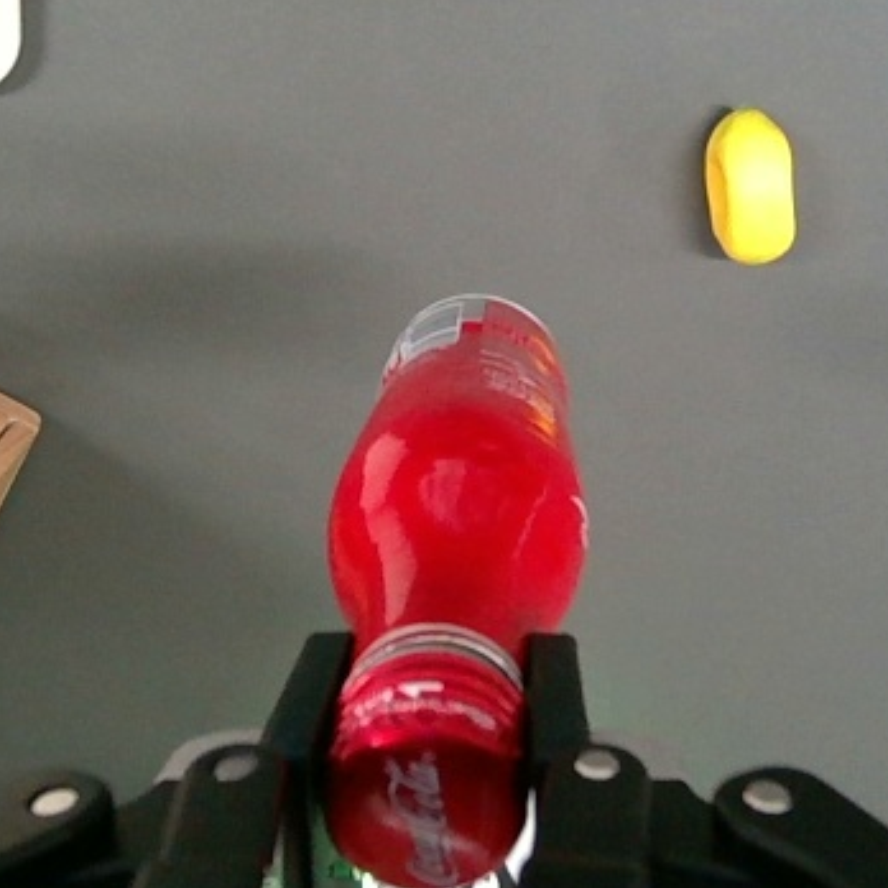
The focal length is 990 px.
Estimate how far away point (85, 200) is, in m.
0.56
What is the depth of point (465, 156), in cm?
55.3
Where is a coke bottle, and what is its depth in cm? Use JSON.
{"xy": [458, 511], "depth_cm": 16.4}
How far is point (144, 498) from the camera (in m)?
0.64
